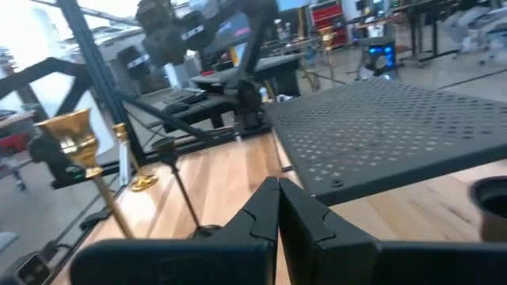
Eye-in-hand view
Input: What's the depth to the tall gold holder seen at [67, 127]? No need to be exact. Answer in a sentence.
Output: The tall gold holder seen at [67, 127] appears at a camera distance of 16 centimeters.
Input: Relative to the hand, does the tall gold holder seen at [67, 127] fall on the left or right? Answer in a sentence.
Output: In the photo, the tall gold holder seen at [67, 127] is found to the left of the gripper.
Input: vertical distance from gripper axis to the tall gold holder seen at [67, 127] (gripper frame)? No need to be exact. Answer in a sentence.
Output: The up/down offset of the tall gold holder seen at [67, 127] from the tool axis, in the tool frame, is 1 centimeter up.
